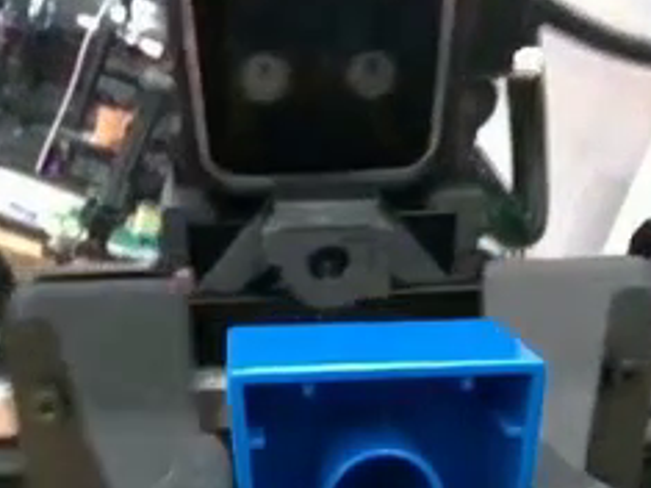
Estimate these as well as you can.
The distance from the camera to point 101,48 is 4.276 m.
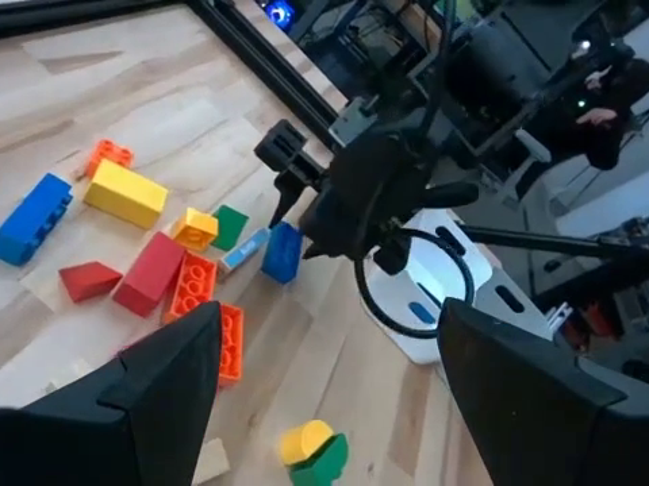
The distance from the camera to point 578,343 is 3.261 m.
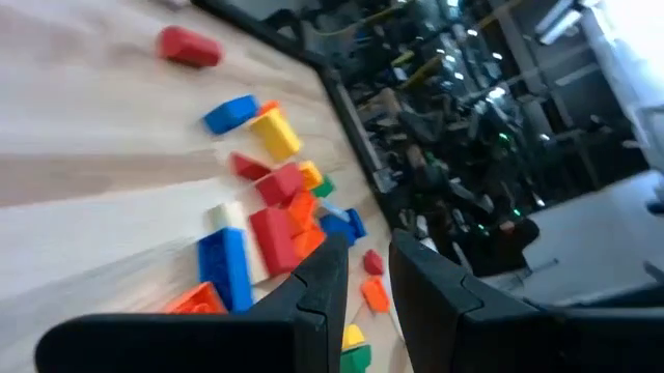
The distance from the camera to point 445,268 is 0.076 m.
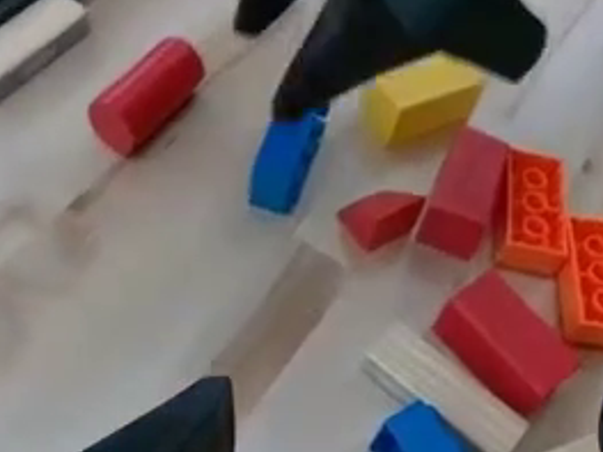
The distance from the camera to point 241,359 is 0.334 m.
